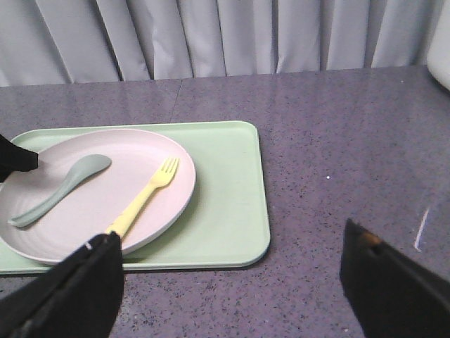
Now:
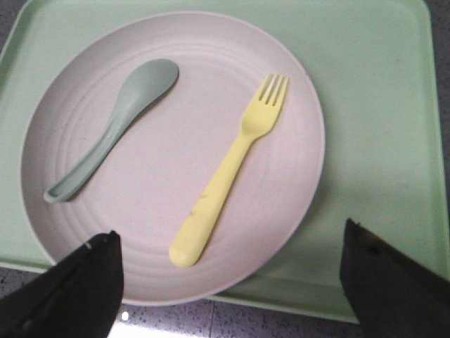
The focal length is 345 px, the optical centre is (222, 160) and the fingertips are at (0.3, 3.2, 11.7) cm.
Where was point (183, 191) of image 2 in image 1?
[108, 217]
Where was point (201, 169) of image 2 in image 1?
[121, 205]
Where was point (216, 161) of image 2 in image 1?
[131, 200]
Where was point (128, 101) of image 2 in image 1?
[75, 173]
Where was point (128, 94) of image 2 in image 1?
[76, 170]
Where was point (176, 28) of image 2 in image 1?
[111, 138]
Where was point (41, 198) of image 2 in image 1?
[5, 222]
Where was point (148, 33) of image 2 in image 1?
[93, 141]
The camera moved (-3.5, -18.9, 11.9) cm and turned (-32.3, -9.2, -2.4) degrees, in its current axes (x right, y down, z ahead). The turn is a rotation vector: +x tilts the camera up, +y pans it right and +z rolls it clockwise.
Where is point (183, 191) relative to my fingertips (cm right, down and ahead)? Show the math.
In image 1: (108, 217)
Lens distortion: small
Corrected for the turn = (108, 217) rotated by (32.3, 9.2, 2.4) degrees = (164, 11)
Disparity in y = 11 - 191 = -180 px
Pixels from centre = 11 - 160 = -149 px
Depth = (focal length * move down - pixels from centre * move ahead) / disparity = (345 * (-18.9) - (-149) * 11.9) / (-180) = (-6520.5 - (-1773.1)) / (-180) = -4747.4 / (-180) = 26.4 cm
Right of the camera = (x - centre x) * depth / focal length = (183 - 222) * 26.4 / 345 = -3.0 cm
Down from the camera = (y - centre y) * depth / focal length = (191 - 160) * 26.4 / 345 = 2.4 cm
From the fingertips = (right, down, depth) - fingertips = (-3.0, 2.4, 26.4) - (0.3, 3.2, 11.7) = (-3.3, -0.8, 14.7) cm
Between the fingers? no
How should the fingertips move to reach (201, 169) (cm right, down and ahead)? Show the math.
In image 1: (121, 205)
Lens distortion: small
Corrected for the turn = (121, 205) rotated by (32.3, 9.2, 2.4) degrees = (176, -2)
Disparity in y = -2 - 169 = -171 px
Pixels from centre = -2 - 160 = -162 px
Depth = (focal length * move down - pixels from centre * move ahead) / disparity = (345 * (-18.9) - (-162) * 11.9) / (-171) = (-6520.5 - (-1927.8)) / (-171) = -4592.7 / (-171) = 26.9 cm
Right of the camera = (x - centre x) * depth / focal length = (201 - 222) * 26.9 / 345 = -1.6 cm
Down from the camera = (y - centre y) * depth / focal length = (169 - 160) * 26.9 / 345 = 0.7 cm
From the fingertips = (right, down, depth) - fingertips = (-1.6, 0.7, 26.9) - (0.3, 3.2, 11.7) = (-1.9, -2.5, 15.2) cm
Between the fingers? no
